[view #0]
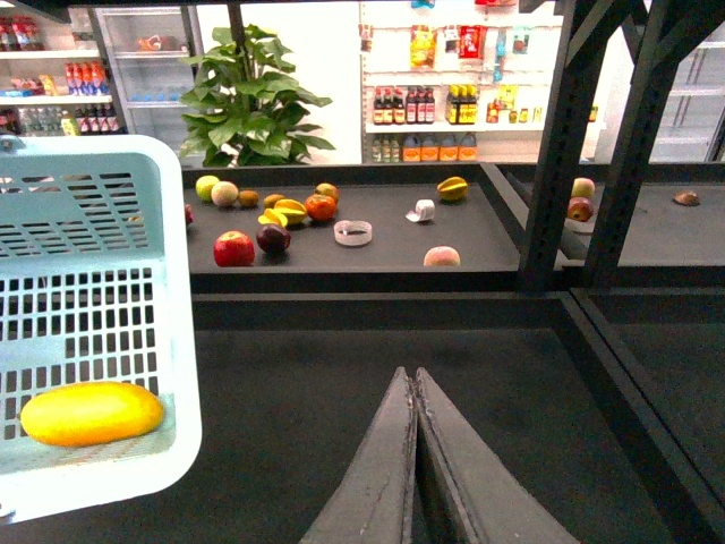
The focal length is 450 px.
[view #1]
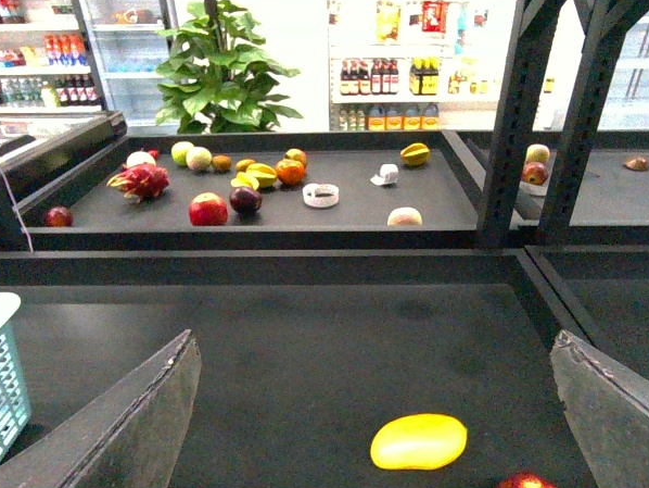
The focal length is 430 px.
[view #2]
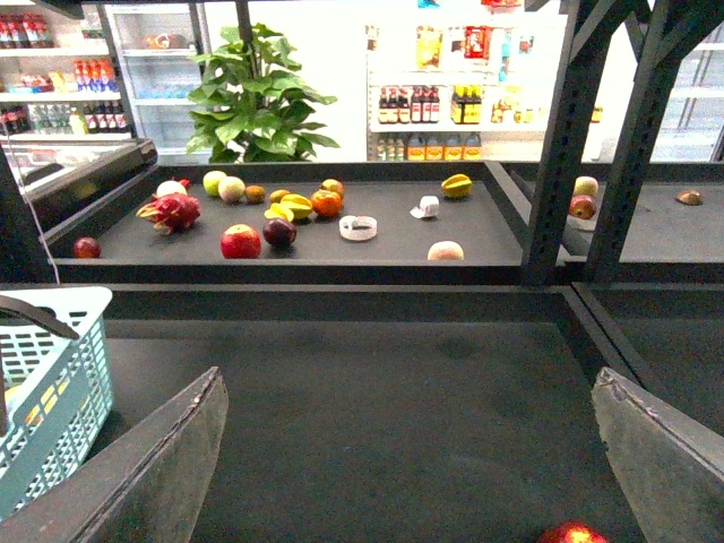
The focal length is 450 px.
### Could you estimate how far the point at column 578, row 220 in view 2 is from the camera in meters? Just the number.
1.224

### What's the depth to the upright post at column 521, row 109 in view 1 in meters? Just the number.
0.721

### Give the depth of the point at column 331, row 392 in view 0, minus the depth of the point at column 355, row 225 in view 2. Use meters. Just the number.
-0.483

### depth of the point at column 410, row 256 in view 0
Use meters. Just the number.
1.084

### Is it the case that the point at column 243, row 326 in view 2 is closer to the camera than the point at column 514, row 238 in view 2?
yes

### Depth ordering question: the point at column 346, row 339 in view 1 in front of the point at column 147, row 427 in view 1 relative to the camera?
no

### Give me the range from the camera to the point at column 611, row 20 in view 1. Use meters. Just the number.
0.644

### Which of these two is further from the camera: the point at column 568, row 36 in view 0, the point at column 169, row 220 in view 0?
point at column 568, row 36 in view 0

